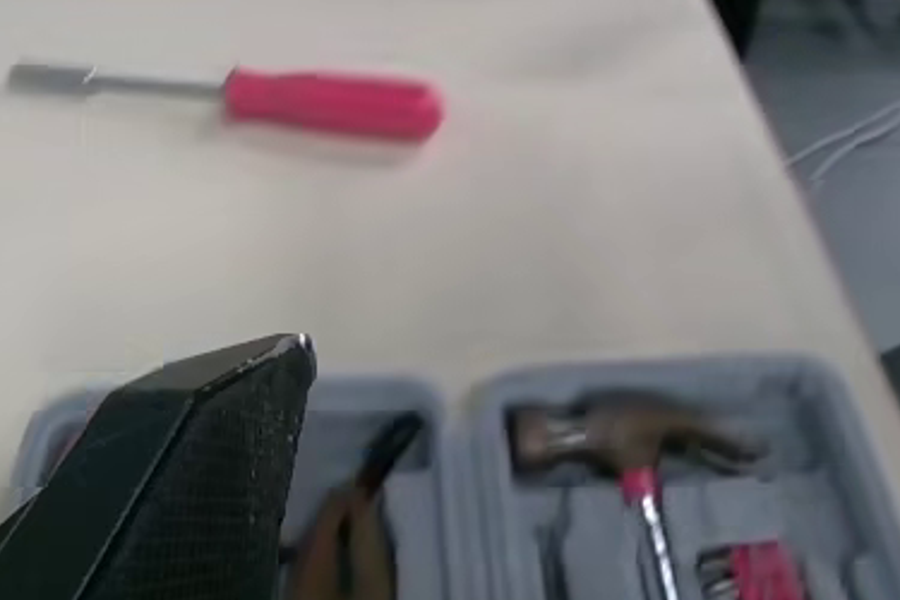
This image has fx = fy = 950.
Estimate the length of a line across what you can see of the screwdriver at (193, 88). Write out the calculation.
Physical span ≈ 18.8 cm
Edge pixels: (11, 70), (443, 113)
Span in the image = √((443 − 11)² + (113 − 70)²) = 434 px
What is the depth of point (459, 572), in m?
0.256
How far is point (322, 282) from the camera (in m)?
0.335
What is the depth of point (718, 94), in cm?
43.3
